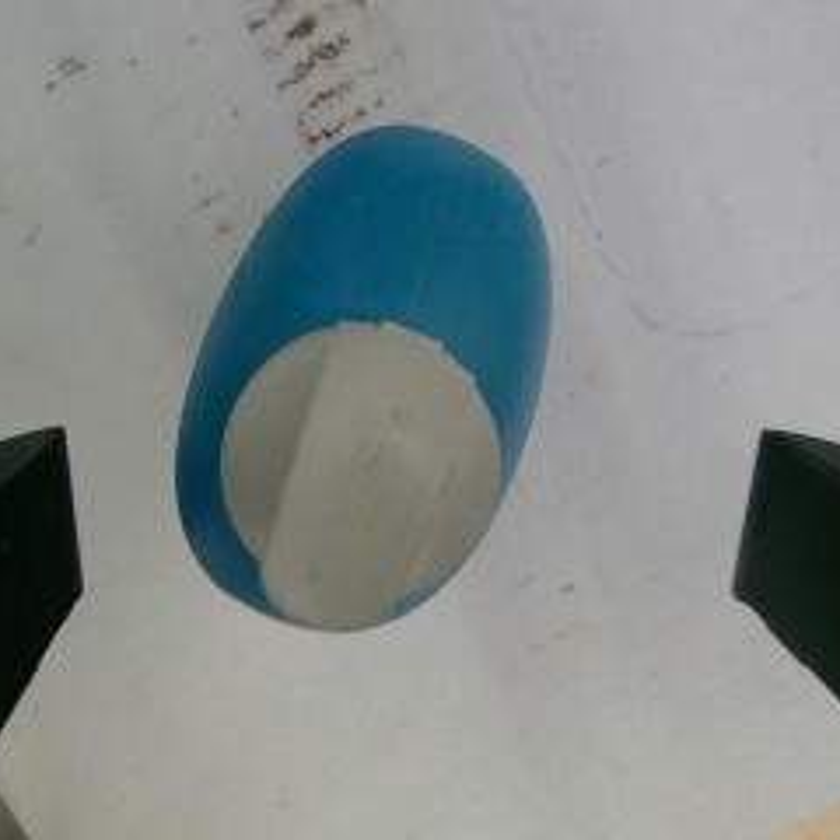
Prompt: Guess how far the white cap is from the lens.
[A] 127 millimeters
[B] 81 millimeters
Response: B

Prompt: Could you tell me the width of the white cap?
[A] 65 millimeters
[B] 32 millimeters
Response: B

Prompt: Length of the straight line joining the white cap located at (365, 477) and the bottle located at (365, 372)? Roughly is fine.
Response: 12 millimeters

